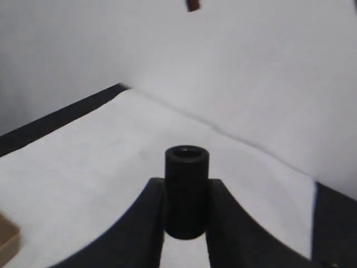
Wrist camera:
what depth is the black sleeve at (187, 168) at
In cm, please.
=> 9.9 cm
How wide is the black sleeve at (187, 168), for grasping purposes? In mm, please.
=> 17 mm
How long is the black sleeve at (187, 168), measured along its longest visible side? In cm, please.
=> 3.5 cm
